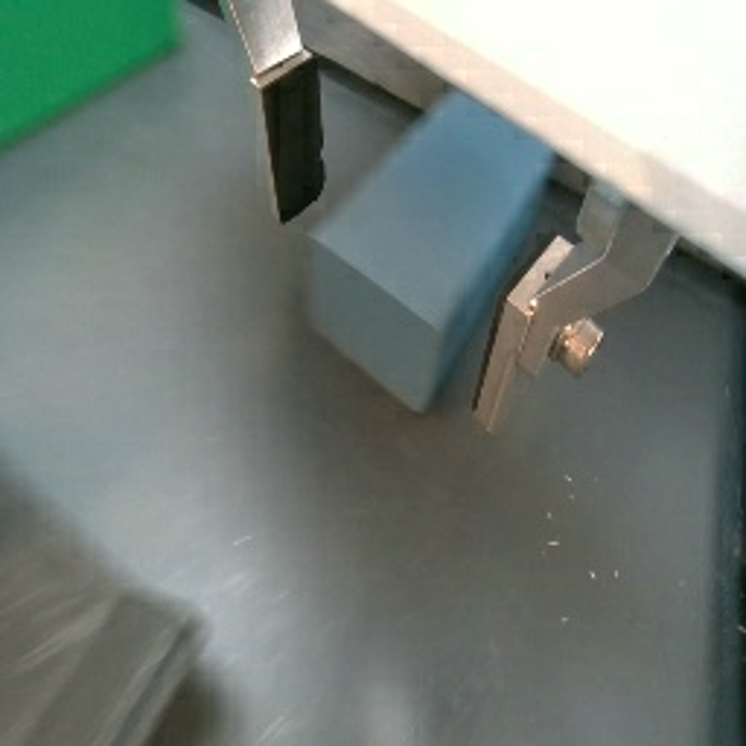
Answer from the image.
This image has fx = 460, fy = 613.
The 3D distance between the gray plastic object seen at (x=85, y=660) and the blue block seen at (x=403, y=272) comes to 4 inches.
